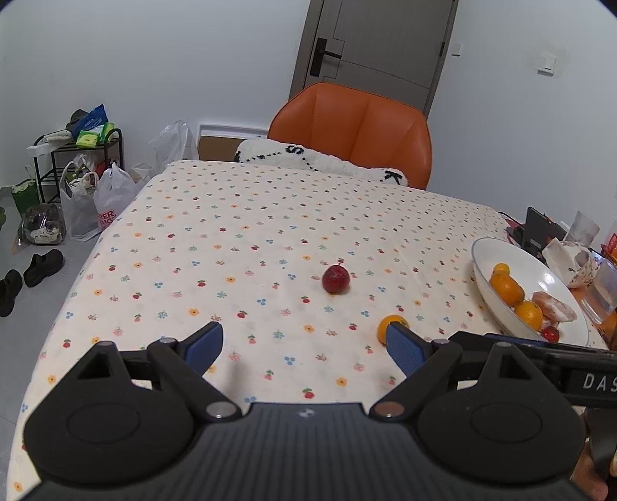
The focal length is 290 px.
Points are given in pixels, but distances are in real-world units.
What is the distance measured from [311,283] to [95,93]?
6.206 ft

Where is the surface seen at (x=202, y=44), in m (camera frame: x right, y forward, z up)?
(-0.571, 1.181, 1.173)

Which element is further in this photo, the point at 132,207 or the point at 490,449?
the point at 132,207

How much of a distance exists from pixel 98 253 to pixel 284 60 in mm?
1551

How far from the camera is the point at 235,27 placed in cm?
115.1

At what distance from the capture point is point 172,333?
185 millimetres

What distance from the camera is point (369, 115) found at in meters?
0.772

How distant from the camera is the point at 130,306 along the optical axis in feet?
0.631

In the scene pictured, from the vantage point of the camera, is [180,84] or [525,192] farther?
[180,84]

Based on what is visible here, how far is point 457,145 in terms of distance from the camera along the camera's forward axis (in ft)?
4.378

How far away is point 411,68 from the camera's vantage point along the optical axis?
1392mm

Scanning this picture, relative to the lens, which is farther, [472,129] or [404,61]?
[404,61]

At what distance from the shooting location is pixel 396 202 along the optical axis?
1.524ft

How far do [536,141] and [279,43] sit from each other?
1.373 m

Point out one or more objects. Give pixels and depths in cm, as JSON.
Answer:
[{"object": "red fruit", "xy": [336, 279], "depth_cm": 24.8}, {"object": "table", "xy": [239, 238], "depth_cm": 29.2}]

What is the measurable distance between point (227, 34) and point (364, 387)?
170.5 cm

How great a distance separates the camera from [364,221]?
0.378m

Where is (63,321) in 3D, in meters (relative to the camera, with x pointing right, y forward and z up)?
(-0.190, 0.159, -0.050)
